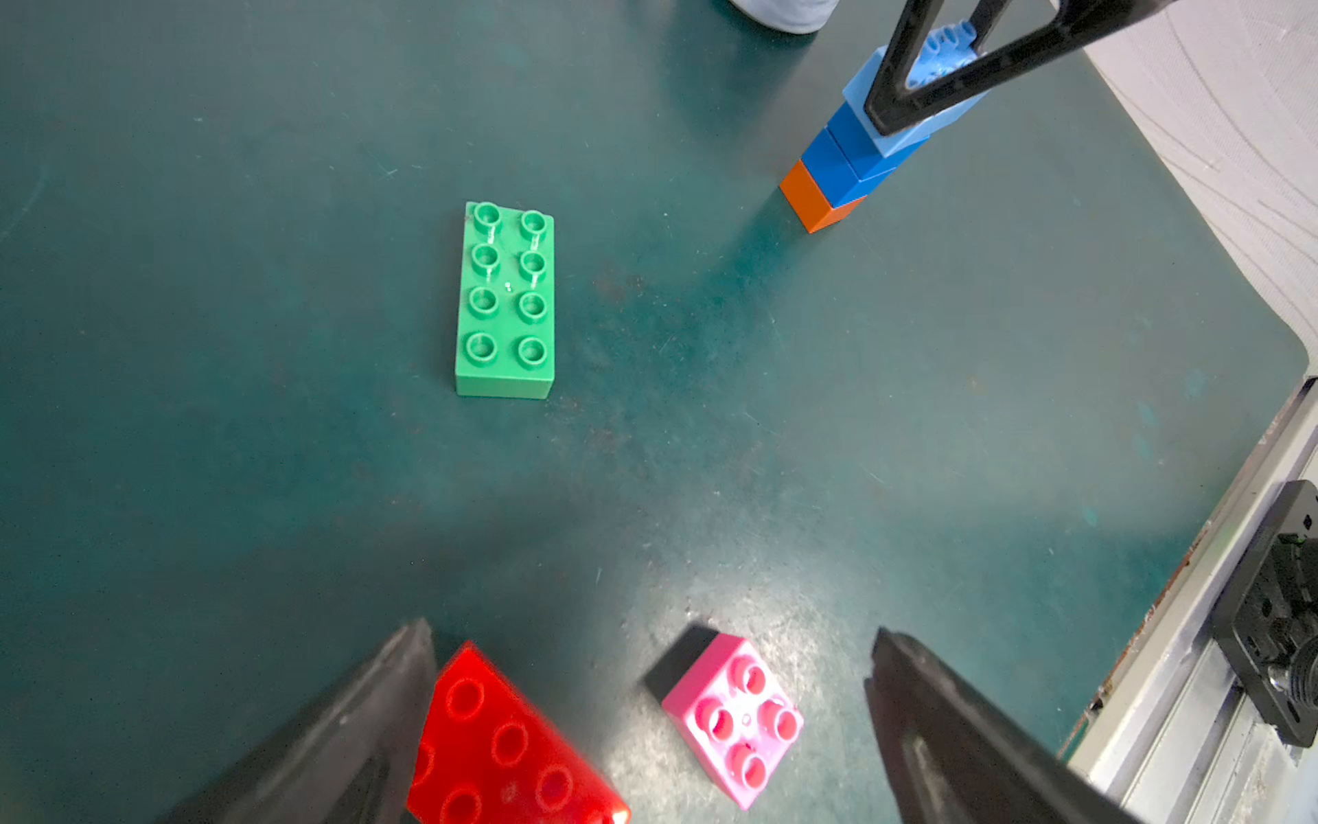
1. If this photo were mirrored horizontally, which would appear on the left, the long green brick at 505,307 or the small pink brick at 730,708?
the small pink brick
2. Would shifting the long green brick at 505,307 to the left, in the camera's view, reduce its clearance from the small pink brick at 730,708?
no
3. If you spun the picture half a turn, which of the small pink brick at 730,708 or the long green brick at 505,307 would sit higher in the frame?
the small pink brick
